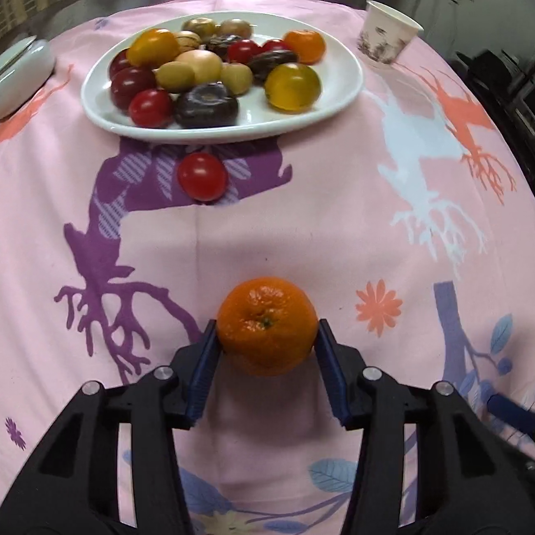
Q: Is it true that the small tan round fruit near (x=176, y=77) is anywhere but the left half of the image? Answer in JSON.
A: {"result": "no"}
Q: From the camera's view, which side of the small tan round fruit near (x=176, y=77) should I push, right or left, to slide it toward the orange near (x=267, y=318)? Answer in JSON.
A: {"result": "left"}
